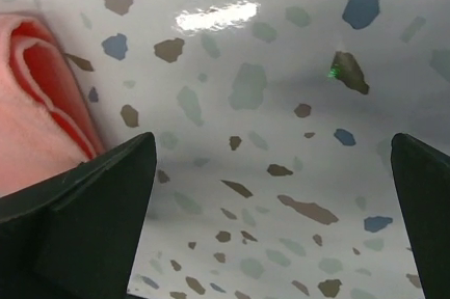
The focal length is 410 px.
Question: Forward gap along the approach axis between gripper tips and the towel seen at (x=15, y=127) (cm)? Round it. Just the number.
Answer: 5

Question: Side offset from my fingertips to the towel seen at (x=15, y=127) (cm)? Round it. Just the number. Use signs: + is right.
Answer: -15

